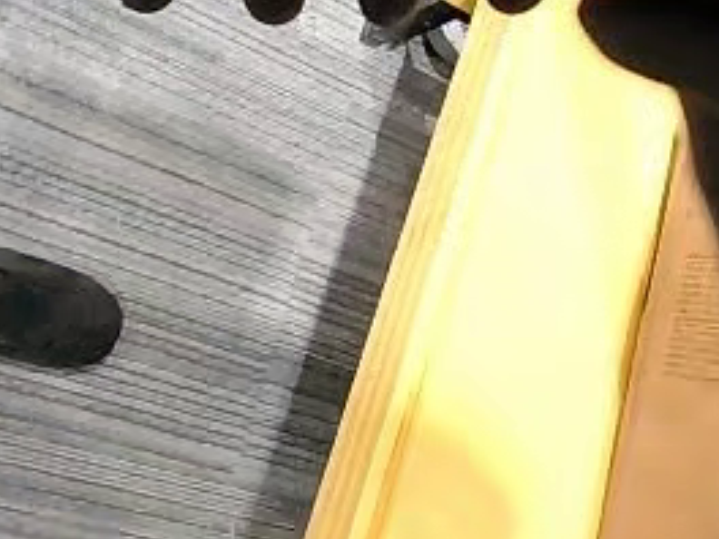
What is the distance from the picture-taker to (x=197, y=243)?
1.897 ft

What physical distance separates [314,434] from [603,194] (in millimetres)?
280

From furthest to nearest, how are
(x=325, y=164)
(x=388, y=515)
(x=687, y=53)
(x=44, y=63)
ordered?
(x=325, y=164) > (x=44, y=63) > (x=388, y=515) > (x=687, y=53)

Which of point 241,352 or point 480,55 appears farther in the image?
point 241,352

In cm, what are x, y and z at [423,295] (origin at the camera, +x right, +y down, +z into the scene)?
(3.4, 1.2, 44.6)

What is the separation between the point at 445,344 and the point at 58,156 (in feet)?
0.92

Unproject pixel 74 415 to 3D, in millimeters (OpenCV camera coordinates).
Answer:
(-184, 92, 546)

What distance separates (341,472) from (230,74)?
291 mm

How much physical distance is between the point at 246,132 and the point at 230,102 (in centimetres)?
2.5

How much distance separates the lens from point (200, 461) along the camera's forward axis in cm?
58.9

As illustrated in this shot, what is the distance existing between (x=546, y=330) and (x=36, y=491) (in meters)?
0.33

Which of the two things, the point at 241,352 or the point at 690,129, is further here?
the point at 241,352

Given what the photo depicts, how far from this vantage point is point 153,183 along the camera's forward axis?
56.1 cm

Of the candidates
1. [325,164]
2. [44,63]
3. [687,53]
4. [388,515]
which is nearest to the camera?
[687,53]

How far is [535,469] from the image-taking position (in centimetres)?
47.0

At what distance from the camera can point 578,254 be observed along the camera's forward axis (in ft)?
1.59

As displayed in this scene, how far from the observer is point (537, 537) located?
469 millimetres

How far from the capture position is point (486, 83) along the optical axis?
0.47 m

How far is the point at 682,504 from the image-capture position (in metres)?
0.45

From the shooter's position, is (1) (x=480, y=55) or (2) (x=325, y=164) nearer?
(1) (x=480, y=55)

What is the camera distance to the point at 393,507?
434 millimetres

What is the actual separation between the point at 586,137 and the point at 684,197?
0.07 m

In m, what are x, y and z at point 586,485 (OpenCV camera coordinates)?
(0.125, 0.116, 0.485)
